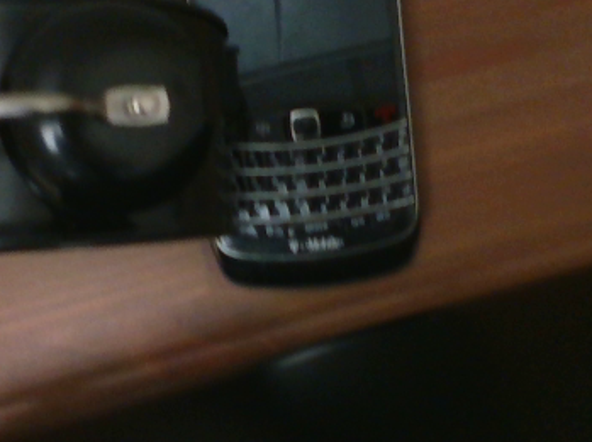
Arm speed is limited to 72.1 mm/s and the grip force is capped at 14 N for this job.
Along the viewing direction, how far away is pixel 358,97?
26.1 cm
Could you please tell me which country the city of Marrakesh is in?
Morocco
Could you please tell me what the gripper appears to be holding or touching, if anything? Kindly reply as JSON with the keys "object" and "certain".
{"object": null, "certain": false}
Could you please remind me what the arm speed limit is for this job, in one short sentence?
The arm speed limit is 72.1 mm/s.
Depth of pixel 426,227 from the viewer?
27.1 cm
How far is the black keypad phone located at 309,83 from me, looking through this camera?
26.0 cm
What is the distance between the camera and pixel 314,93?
26.0 cm
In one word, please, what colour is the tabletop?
Brown
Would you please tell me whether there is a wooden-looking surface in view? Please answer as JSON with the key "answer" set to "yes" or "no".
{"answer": "yes"}
